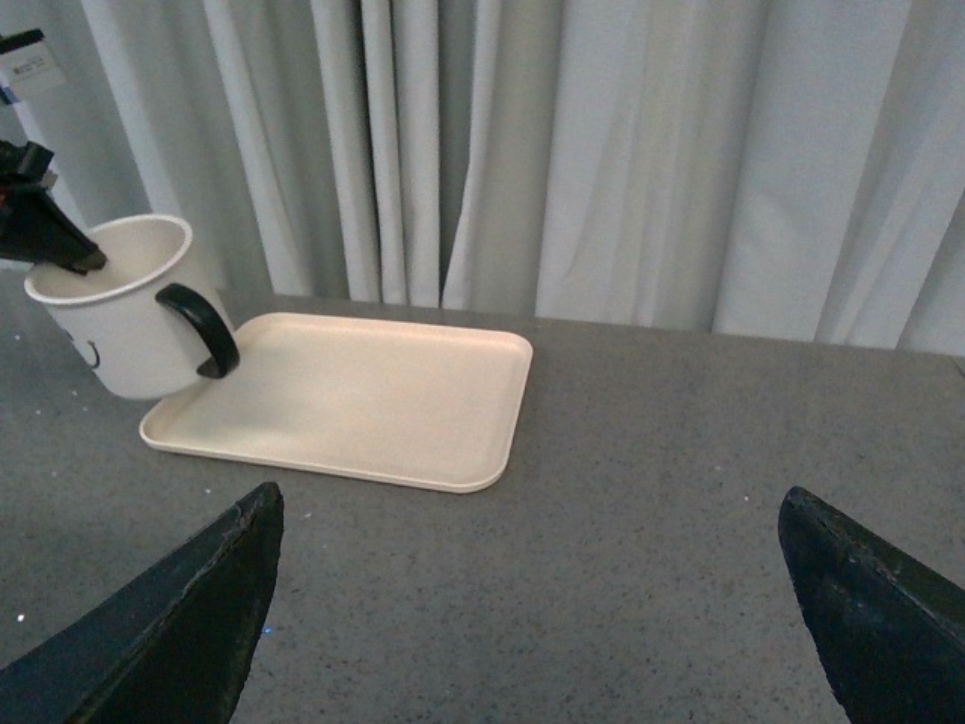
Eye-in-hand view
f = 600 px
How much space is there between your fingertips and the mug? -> ~36.6 centimeters.
